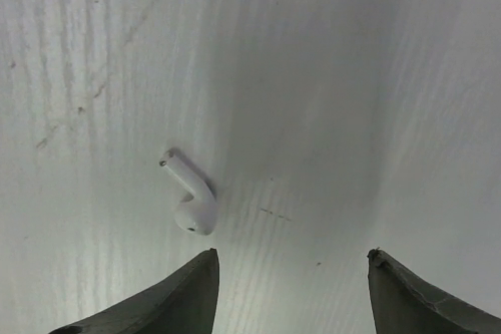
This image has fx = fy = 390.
Distance between end-effector fingertips and the white earbud?
1) 7 centimeters
2) 4 centimeters
2
